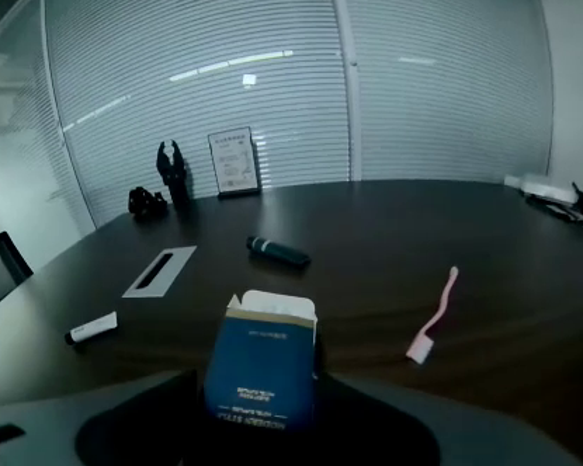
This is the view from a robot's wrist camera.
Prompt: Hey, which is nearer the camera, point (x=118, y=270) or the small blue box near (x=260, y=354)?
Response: That would be the small blue box near (x=260, y=354).

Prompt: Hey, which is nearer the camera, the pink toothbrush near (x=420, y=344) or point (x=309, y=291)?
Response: That would be the pink toothbrush near (x=420, y=344).

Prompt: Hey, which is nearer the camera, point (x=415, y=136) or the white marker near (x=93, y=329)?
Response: That would be the white marker near (x=93, y=329).

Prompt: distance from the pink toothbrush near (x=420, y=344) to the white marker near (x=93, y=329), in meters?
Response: roughly 0.377 m

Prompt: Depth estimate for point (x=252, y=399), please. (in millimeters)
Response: It's roughly 71 mm from the lens.

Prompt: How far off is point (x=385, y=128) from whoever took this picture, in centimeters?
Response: Roughly 81.5 cm.

